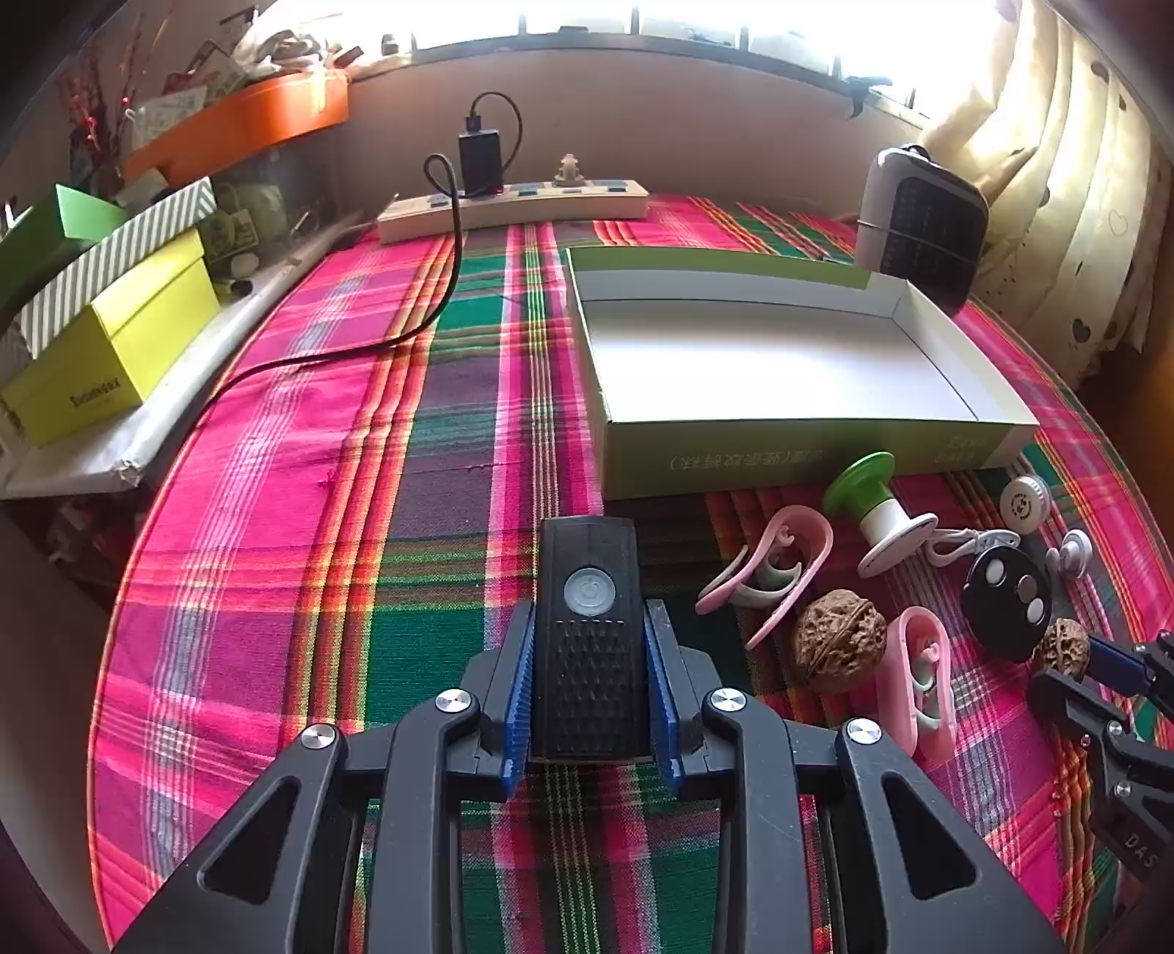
Trimming the image upward from its lower edge, which of the power strip or the green-and-white spool is the first to be trimmed off?
A: the power strip B: the green-and-white spool
=> B
If a gradient fades the image to black at its top edge, which of the power strip or the green-and-white spool would be dimmed more?
A: the green-and-white spool B: the power strip
=> B
If you stood behind the camera looking the way it points, which hand would be on the side of the green-and-white spool: left or right?
A: right B: left
=> A
Applying a synthetic depth-of-field filter focused right near the lens, which would lose more detail, the power strip or the green-and-white spool?
A: the power strip B: the green-and-white spool
=> A
From the camera's view, would pushing the green-and-white spool on its right side make it slide toward the power strip?
A: yes B: no
=> A
